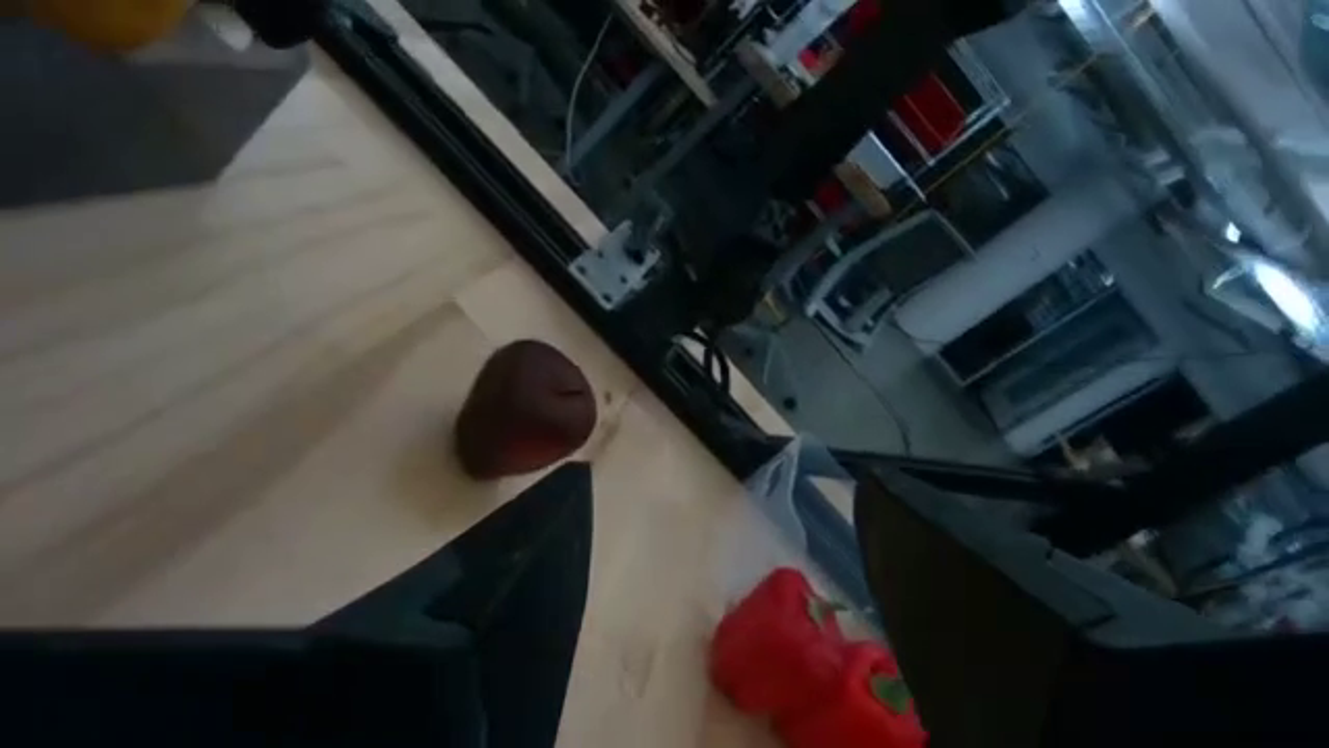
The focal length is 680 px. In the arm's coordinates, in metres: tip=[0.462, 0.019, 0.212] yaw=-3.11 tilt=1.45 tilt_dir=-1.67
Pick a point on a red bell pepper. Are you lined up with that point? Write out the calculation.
Red bell pepper: pixel (777, 645)
Going straight down, the gripper lands: below the image
Error right in the image ≈ 0.213 m
Error up in the image ≈ 0.169 m
Image right, in the arm's axes = (cos(yaw), sin(yaw)) = (cos(-3.11), sin(-3.11)) = (-1.000, -0.032)
Image up, in the arm's axes = (-sin(yaw), cos(yaw)) = (0.032, -1.000)
Move = error right × image right + error up × image up = 0.213 × (-1.000, -0.032) + 0.169 × (0.032, -1.000) = (-0.208, -0.176) m
Target = tip + move = (0.462, 0.019) + (-0.208, -0.176) = (0.254, -0.157) m
Distance to move = √((-0.208)² + (-0.176)²) = 0.272 m
Lined up (within 0.02 m)? 0.272 ≥ 0.02, so no
